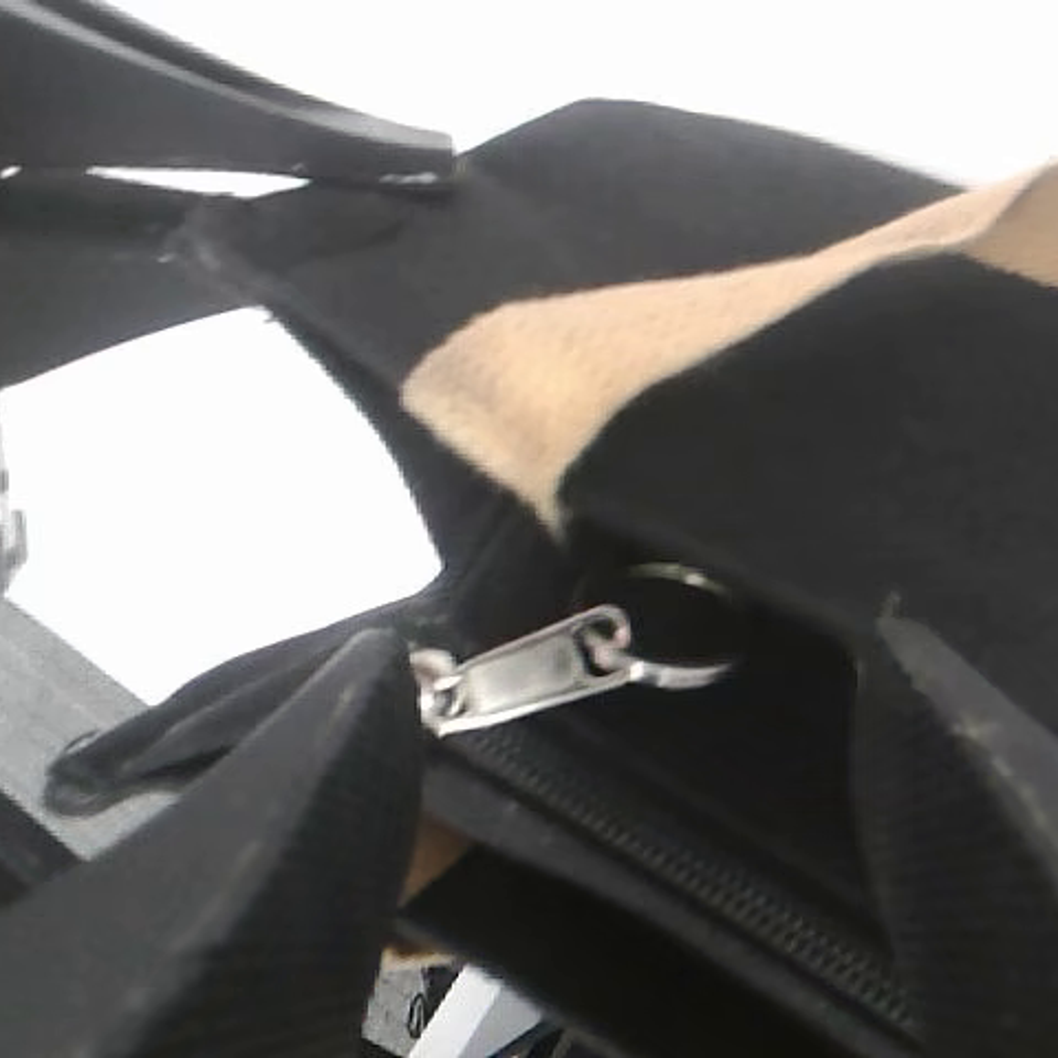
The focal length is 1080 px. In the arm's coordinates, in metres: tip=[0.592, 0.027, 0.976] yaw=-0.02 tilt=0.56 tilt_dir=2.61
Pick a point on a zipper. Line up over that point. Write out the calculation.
Zipper: at (691, 851)
Spot straight below the gripper: (711, 663)
Error right in the picture: about 0.002 m
Error up in the picture: about -0.020 m
Picture right, in the arm's axes = (cos(yaw), sin(yaw)) = (cos(-0.02), sin(-0.02)) = (1.000, -0.020)
Picture up, in the arm's axes = (-sin(yaw), cos(yaw)) = (0.020, 1.000)
Move = error right * picture right + error up * picture up = 0.002 * (1.000, -0.020) + (-0.020) * (0.020, 1.000) = (0.002, -0.020) m
Target = tip + move = (0.592, 0.027) + (0.002, -0.020) = (0.594, 0.007) m
Distance to move = sqrt(0.002^2 + (-0.020)^2) = 0.02010 m
Lined up before the move (within 0.02 m)? 0.02010 >= 0.02, so no
